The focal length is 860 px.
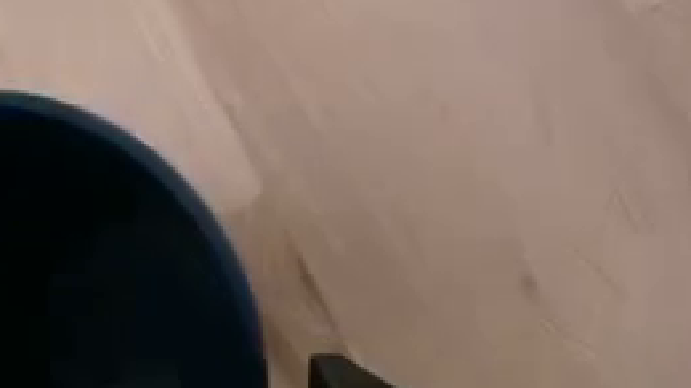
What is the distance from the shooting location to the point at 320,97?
219 millimetres

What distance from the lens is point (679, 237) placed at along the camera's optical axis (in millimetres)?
219

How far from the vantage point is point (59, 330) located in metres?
0.190

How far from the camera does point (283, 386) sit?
213 millimetres

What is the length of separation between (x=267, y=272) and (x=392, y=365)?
0.038 metres

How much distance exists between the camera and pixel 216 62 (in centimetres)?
21.8

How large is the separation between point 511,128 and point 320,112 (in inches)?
1.80

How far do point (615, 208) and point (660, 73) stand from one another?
0.033 m

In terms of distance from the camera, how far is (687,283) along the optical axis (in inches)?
8.58

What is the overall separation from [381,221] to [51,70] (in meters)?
0.093

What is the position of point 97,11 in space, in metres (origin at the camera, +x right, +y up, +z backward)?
(-0.064, 0.047, -0.218)

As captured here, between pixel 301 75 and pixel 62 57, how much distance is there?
0.204ft

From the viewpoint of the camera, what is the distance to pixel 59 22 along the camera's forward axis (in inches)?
8.58

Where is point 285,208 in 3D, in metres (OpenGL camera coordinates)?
(-0.016, -0.004, -0.216)

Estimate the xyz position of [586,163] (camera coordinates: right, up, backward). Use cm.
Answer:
(5.5, 0.7, -21.9)

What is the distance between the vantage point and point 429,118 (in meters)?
0.219

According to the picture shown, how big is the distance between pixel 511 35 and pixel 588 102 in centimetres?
2.4

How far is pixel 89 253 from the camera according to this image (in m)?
0.190
